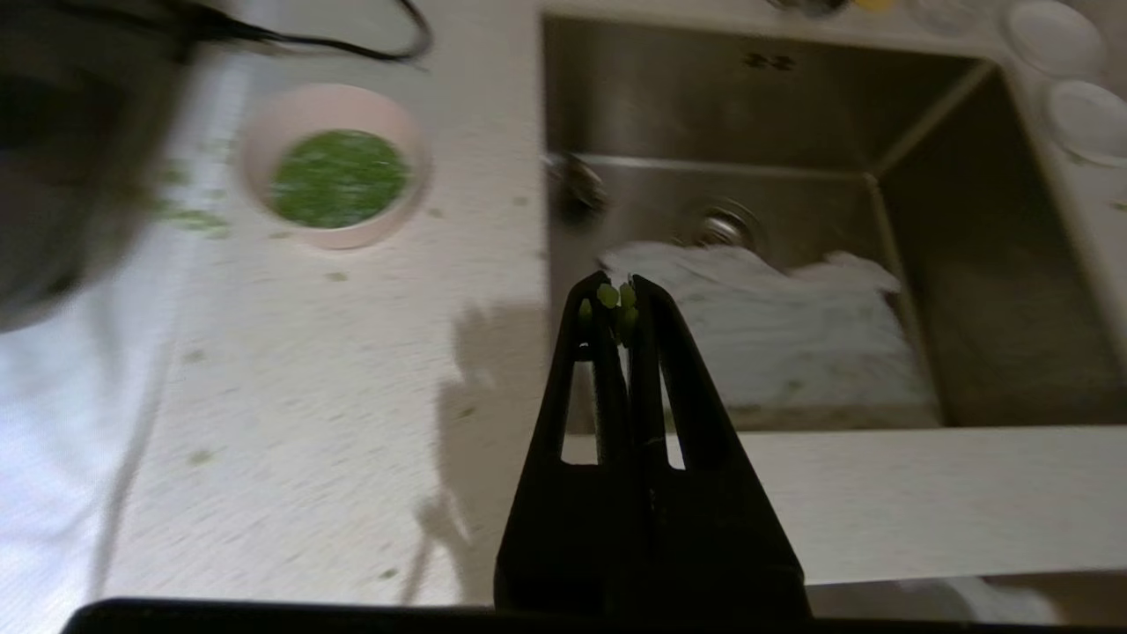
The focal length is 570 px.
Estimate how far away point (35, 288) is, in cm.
33.6
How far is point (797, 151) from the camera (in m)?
0.732
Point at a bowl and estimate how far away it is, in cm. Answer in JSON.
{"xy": [314, 108], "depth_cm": 40.9}
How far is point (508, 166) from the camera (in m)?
0.451
